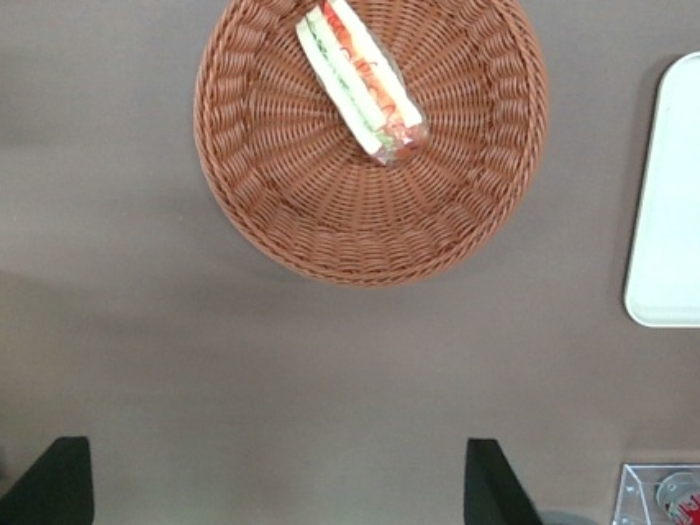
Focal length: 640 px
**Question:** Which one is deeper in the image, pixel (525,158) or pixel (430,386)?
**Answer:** pixel (430,386)

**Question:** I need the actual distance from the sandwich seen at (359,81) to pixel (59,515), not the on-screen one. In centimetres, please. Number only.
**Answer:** 39

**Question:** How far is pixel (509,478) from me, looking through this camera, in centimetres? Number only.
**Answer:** 13

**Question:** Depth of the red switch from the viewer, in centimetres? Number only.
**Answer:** No red switch in this image

